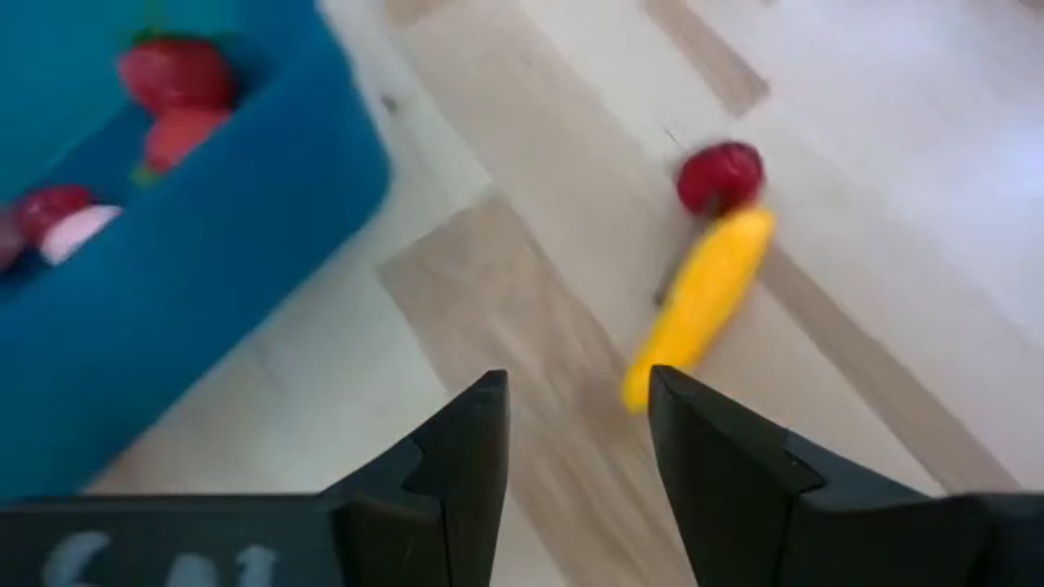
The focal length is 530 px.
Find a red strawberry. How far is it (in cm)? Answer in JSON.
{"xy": [175, 72], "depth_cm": 16.2}
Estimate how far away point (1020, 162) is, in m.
0.149
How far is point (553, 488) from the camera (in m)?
0.143
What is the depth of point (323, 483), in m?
0.152
